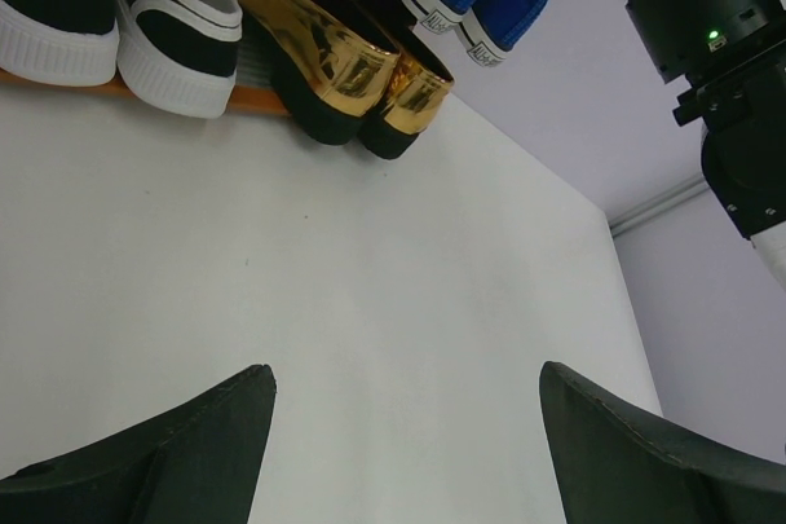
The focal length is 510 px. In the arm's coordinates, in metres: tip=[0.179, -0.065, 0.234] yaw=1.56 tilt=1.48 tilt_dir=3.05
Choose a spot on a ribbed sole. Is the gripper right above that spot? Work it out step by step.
Ribbed sole: at (167, 84)
Where the gripper would land: (153, 500)
Offset right in the image ~ -0.081 m (as if seen from straight overhead; perspective puts the point's pixel right of the landing spot)
Offset up in the image ~ 0.247 m
Image right, in the arm's axes = (cos(yaw), sin(yaw)) = (cos(1.56), sin(1.56)) = (0.011, 1.000)
Image up, in the arm's axes = (-sin(yaw), cos(yaw)) = (-1.000, 0.011)
Move = offset right * image right + offset up * image up = -0.081 * (0.011, 1.000) + 0.247 * (-1.000, 0.011) = (-0.248, -0.078) m
New position = tip + move = (0.179, -0.065) + (-0.248, -0.078) = (-0.069, -0.143) m
Distance to move = sqrt((-0.248)**2 + (-0.078)**2) = 0.260 m
Lined up (within 0.02 m)? 0.260 >= 0.02, so no
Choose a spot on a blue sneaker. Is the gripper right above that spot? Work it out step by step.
Blue sneaker: at (494, 25)
Where the gripper would land: (153, 500)
Offset right in the image ~ 0.119 m
Offset up in the image ~ 0.381 m
Image right, in the arm's axes = (cos(yaw), sin(yaw)) = (cos(1.56), sin(1.56)) = (0.011, 1.000)
Image up, in the arm's axes = (-sin(yaw), cos(yaw)) = (-1.000, 0.011)
Move = offset right * image right + offset up * image up = 0.119 * (0.011, 1.000) + 0.381 * (-1.000, 0.011) = (-0.380, 0.123) m
New position = tip + move = (0.179, -0.065) + (-0.380, 0.123) = (-0.201, 0.058) m
Distance to move = sqrt((-0.380)**2 + 0.123**2) = 0.399 m
Lined up (within 0.02 m)? 0.399 >= 0.02, so no
